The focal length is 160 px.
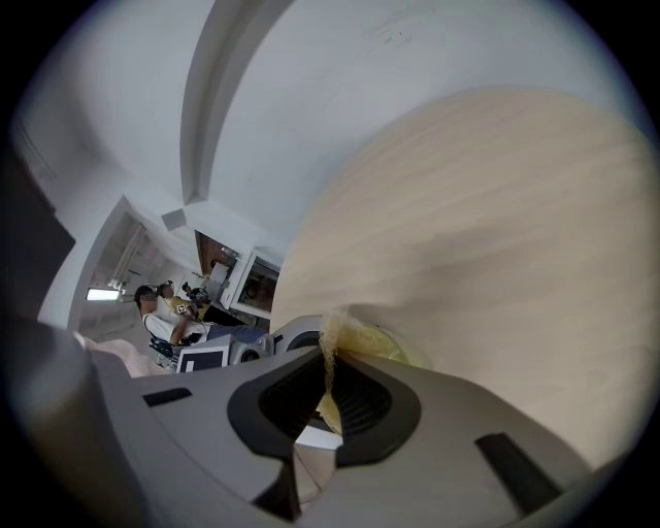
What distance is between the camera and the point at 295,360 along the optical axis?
3.21 inches

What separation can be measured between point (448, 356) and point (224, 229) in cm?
153.2

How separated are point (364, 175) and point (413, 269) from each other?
33.4cm

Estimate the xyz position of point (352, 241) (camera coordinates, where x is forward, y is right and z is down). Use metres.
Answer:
(0.319, 0.044, -0.049)

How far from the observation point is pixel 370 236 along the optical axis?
0.286 metres

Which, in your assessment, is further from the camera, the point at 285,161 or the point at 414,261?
the point at 285,161

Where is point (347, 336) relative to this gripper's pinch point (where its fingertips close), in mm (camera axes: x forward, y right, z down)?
(4, 19, 0)

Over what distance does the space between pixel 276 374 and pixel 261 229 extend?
4.691 feet

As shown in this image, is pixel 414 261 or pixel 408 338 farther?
pixel 414 261

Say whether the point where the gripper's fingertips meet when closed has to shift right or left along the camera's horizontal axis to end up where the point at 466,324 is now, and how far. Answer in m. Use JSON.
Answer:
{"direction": "right", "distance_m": 0.148}

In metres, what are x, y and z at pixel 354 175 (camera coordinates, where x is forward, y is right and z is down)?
(0.452, 0.074, -0.284)

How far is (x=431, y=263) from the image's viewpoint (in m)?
0.185

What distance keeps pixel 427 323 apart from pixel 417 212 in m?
0.173

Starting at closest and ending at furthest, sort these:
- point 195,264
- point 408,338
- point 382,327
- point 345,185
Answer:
point 408,338
point 382,327
point 345,185
point 195,264

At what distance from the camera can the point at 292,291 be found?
40.7 cm

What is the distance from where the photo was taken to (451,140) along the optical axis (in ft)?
0.741

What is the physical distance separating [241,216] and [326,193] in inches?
38.66

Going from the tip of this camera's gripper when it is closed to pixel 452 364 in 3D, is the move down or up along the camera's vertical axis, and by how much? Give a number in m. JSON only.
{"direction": "down", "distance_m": 0.048}

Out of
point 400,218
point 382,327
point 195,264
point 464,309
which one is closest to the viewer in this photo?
point 464,309

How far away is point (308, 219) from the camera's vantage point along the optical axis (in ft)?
1.853

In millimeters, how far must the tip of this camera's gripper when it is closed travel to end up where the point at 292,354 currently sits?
24

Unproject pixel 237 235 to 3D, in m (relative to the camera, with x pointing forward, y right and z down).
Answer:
(1.233, -0.812, -0.261)

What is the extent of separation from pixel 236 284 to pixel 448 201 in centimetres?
132.1

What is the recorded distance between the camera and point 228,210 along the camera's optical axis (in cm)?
114.7

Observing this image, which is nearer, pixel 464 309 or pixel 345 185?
pixel 464 309

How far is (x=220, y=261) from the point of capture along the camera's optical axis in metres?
2.251

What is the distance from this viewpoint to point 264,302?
2327 mm
